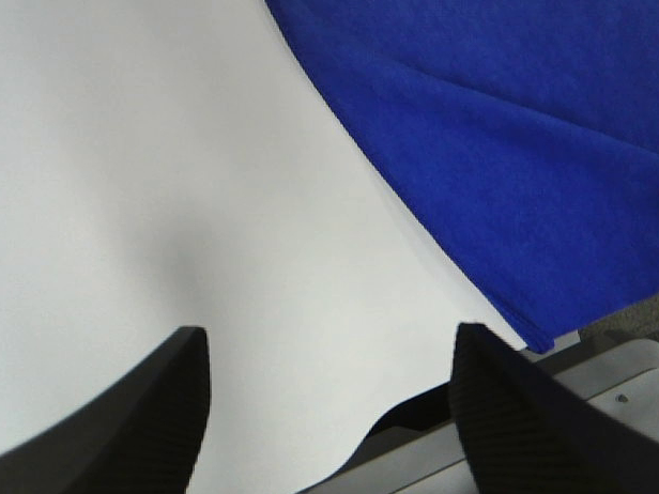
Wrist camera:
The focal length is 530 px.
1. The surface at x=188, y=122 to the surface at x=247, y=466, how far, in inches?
Straight line: 7.6 inches.
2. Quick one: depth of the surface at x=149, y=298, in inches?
That's 11.1 inches.
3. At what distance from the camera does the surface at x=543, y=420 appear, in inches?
Roughly 3.2 inches.
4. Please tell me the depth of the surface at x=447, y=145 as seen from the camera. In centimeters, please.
It's 30.7 centimeters away.
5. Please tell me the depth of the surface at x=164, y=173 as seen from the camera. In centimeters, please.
Close to 27.6 centimeters.
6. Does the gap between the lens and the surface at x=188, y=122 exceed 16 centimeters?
yes
